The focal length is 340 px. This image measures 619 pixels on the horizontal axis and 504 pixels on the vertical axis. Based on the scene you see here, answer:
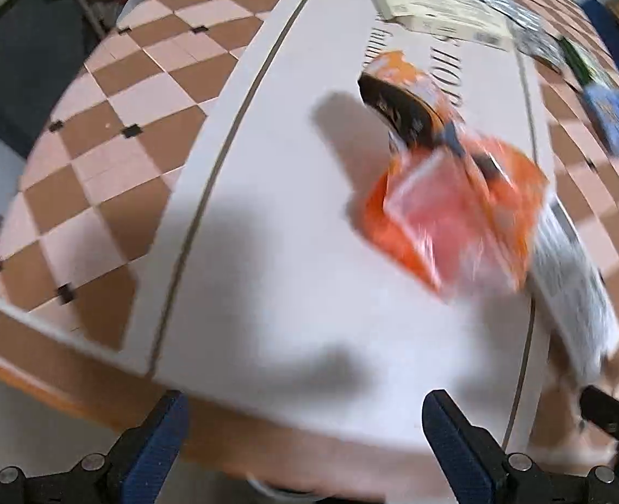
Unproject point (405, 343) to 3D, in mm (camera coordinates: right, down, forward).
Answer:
(49, 45, 158)

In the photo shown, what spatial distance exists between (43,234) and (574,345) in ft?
1.152

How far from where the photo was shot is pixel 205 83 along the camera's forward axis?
19.8cm

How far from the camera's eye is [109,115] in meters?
0.189

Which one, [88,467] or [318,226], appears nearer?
[88,467]

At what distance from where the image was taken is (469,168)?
13.8 centimetres

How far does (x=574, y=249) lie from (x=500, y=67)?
17.3cm

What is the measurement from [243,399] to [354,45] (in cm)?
24.8

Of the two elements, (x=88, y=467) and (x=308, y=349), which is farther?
(x=308, y=349)

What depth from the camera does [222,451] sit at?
137 millimetres

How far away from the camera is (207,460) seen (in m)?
0.135

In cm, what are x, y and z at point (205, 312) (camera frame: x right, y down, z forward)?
(-5.1, 2.9, 15.6)

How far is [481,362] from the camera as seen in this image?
0.517ft

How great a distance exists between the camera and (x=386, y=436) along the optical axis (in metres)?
0.144

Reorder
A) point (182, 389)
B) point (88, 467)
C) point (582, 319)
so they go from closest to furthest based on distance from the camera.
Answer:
1. point (88, 467)
2. point (182, 389)
3. point (582, 319)

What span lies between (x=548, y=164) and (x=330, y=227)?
185 millimetres

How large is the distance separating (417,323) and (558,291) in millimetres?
107

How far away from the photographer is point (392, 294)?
16.5 cm

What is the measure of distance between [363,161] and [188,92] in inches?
4.89

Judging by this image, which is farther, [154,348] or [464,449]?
[154,348]

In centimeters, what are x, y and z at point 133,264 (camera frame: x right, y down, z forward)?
(-9.3, 0.4, 16.1)

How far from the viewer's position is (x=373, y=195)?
0.565 ft

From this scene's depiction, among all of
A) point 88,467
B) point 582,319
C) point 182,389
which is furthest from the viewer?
point 582,319
